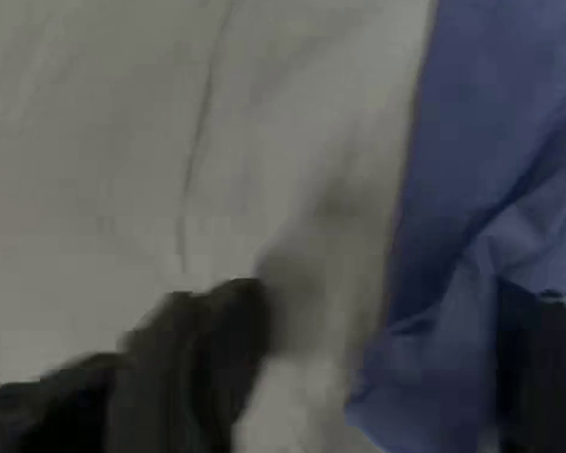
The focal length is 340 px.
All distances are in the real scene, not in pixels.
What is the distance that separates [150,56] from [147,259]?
0.240ft

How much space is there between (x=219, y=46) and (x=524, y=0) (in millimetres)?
117

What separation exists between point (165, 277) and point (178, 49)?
0.081 m

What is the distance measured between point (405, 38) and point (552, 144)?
6.5 cm

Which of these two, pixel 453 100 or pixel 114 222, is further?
pixel 114 222

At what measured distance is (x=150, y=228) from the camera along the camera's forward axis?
117mm

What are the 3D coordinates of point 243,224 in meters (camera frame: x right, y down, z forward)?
(-0.013, 0.000, 0.114)

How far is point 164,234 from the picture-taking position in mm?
117

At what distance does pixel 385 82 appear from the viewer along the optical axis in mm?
103

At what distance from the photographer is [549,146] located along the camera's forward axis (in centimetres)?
8.6

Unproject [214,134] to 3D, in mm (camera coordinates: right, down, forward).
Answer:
(-24, -30, 111)

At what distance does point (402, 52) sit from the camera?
100 mm

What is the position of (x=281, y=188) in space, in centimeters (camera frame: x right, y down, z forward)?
(0.0, -1.2, 11.1)

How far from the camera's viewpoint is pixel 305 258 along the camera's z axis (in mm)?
112

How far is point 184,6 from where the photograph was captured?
109 mm

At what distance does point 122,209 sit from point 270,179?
5.6 centimetres

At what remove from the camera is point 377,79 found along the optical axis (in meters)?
0.103

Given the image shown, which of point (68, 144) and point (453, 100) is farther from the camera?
point (68, 144)

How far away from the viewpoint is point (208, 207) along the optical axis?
0.376 feet

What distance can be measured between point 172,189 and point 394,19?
99mm
